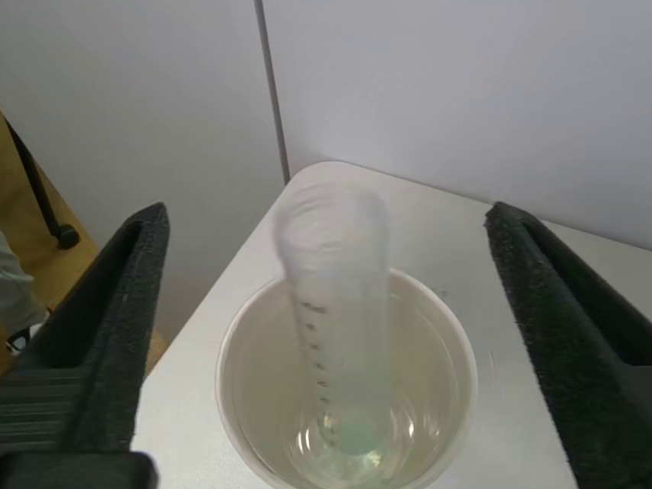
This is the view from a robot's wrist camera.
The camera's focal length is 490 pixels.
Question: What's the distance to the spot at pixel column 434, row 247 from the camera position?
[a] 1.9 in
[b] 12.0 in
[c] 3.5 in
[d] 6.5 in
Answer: [b]

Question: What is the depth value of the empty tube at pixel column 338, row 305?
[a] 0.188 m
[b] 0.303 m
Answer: [a]

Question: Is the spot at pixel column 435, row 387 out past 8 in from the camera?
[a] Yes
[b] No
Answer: [b]

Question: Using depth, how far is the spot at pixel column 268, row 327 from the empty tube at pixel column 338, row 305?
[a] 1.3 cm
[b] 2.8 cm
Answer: [b]

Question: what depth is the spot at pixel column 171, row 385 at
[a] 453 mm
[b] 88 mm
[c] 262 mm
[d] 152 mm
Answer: [c]

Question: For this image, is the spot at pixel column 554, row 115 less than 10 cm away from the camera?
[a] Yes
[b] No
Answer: [b]

